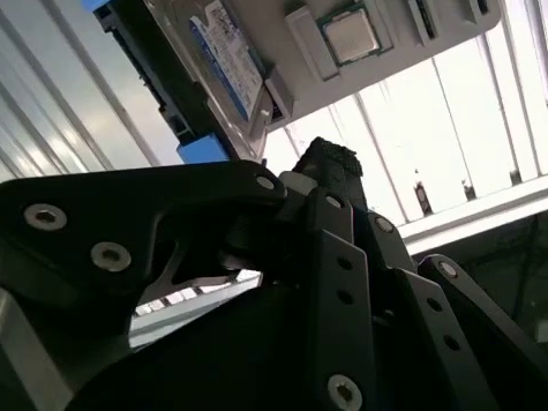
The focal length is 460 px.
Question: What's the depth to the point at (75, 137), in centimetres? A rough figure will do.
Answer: 39 cm

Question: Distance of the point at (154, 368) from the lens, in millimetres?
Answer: 67 mm

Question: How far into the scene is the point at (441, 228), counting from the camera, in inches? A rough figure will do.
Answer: 16 in

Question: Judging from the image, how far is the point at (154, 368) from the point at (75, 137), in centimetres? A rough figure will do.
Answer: 37 cm

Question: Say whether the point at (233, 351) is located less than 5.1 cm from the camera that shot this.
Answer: No

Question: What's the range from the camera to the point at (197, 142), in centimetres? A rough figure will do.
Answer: 21 cm

